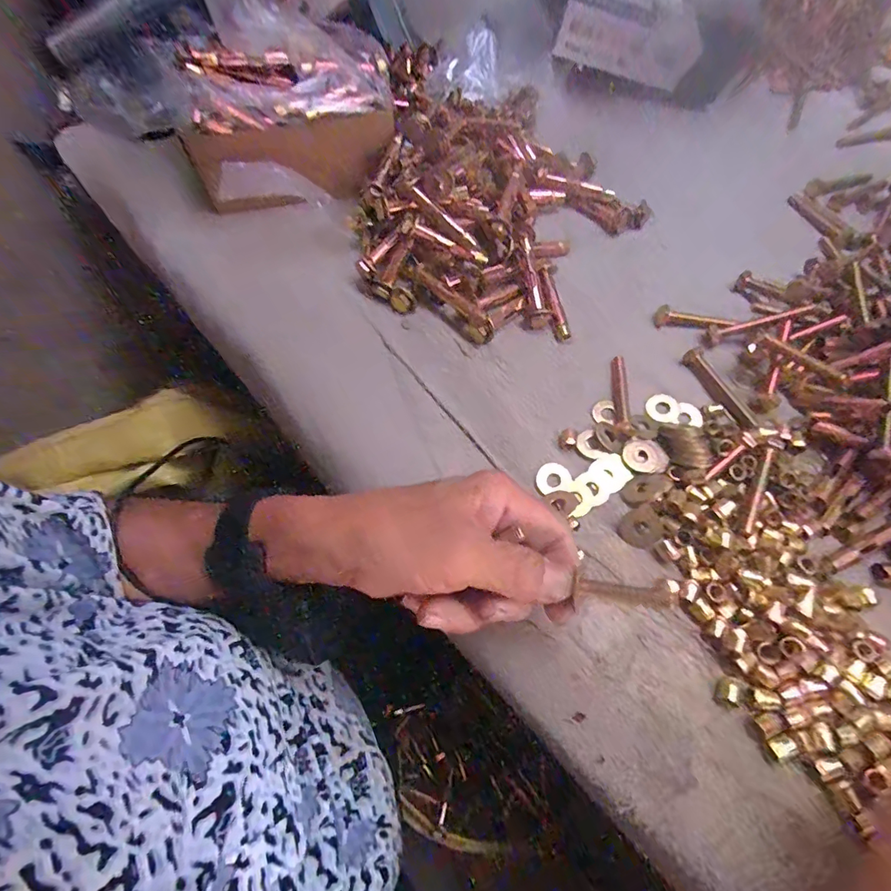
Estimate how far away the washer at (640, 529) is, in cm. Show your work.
Edges: (624, 541), (658, 514)
Physical span ~ 2.4 cm
Span in pixels = sqrt((658 - 624)**2 + (541 - 514)**2) = 43 px
Focal length ~ 460 px
Depth = focal length * physical span / span in pixels = 460 * 2.4 / 43 = 25.7 cm
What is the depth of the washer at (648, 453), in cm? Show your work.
Edges: (621, 457), (668, 457)
Physical span ~ 2.8 cm
Span in pixels = 668 - 621 = 47 px
Depth = focal length * physical span / span in pixels = 460 * 2.8 / 47 = 27.4 cm
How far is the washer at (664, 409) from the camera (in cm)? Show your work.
Edges: (644, 409), (679, 409)
Physical span ~ 2.3 cm
Span in pixels = 679 - 644 = 35 px
Depth = focal length * physical span / span in pixels = 460 * 2.3 / 35 = 30.2 cm
